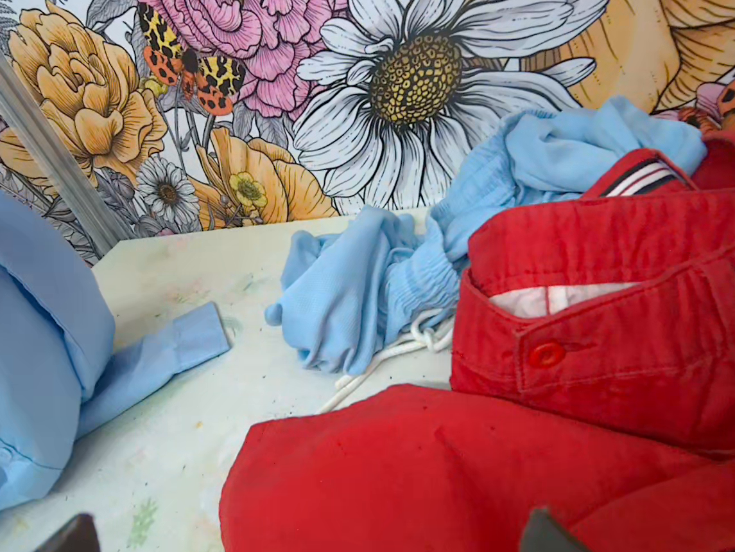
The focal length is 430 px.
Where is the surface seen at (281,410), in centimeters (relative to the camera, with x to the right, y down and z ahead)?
(-7.5, 10.7, 35.7)

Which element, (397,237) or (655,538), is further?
(397,237)

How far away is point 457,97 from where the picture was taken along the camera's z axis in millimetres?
474

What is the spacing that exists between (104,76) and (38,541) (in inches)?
22.15

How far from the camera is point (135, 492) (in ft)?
1.089

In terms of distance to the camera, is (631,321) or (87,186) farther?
(87,186)

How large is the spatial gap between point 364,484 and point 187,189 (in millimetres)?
597

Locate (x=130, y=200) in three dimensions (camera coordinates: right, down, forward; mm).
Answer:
(-438, -129, 741)

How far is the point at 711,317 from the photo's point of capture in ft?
0.701

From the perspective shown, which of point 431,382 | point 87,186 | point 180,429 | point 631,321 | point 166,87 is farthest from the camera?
point 87,186

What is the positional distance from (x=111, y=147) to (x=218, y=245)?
0.265 m

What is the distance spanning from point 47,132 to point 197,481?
0.669 m

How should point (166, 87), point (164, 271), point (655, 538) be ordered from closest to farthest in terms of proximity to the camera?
point (655, 538) → point (166, 87) → point (164, 271)

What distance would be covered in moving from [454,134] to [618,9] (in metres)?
0.163

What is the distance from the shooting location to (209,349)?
43.7 centimetres

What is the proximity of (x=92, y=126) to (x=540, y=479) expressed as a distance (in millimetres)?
764

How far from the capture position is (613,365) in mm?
217

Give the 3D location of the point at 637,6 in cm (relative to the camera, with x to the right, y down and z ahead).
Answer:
(21.5, -20.5, 39.2)

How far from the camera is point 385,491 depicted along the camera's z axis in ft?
0.679

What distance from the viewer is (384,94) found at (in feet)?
1.620

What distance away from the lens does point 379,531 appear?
0.639ft

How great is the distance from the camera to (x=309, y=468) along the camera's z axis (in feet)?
0.766

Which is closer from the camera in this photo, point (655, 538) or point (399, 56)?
point (655, 538)
